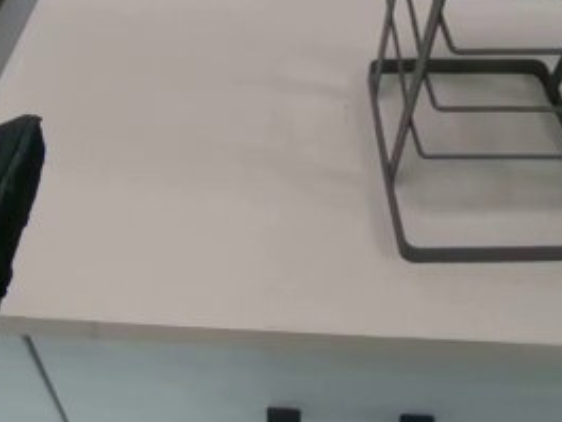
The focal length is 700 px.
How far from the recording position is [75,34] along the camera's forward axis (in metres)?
0.466

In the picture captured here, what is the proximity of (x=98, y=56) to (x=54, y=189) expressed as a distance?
0.119m

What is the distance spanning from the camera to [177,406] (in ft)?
1.378

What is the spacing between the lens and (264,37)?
468 mm

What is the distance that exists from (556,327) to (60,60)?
0.334 meters

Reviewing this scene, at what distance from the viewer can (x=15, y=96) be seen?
1.388 feet

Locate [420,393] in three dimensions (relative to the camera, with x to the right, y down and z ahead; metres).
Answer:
(0.078, 0.102, 0.399)

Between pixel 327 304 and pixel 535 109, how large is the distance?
0.192 m

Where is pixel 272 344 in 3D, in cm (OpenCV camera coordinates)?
(-0.4, 6.2, 32.8)

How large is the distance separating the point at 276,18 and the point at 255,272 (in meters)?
0.216

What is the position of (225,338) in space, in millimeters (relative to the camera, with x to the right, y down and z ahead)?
(-26, 59, 327)

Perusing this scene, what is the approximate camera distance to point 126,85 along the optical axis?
434 mm

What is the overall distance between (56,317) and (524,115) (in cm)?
29.4

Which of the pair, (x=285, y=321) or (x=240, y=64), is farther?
(x=240, y=64)

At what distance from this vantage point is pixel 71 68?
443 millimetres

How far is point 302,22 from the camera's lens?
0.481 meters

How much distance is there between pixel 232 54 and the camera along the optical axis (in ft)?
1.495

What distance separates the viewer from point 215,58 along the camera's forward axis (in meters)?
0.454

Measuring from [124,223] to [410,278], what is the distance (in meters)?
0.149

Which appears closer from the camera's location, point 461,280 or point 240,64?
point 461,280

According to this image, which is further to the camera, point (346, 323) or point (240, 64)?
point (240, 64)
